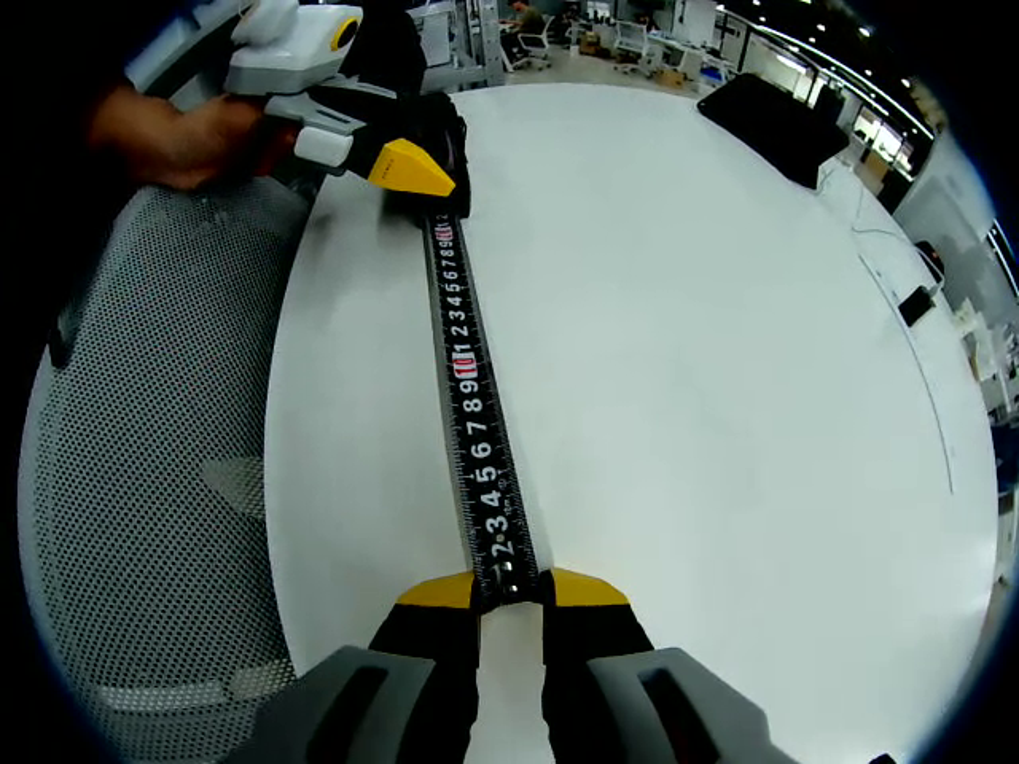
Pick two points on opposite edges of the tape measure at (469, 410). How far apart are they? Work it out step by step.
Physical size ≈ 2.2 cm
Endpoints: (445, 416), (498, 405)
Size in pixels = √((498 - 445)² + (416 - 405)²) = 54 px
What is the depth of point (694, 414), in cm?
14.7
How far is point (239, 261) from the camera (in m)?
0.181
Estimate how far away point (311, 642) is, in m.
0.112
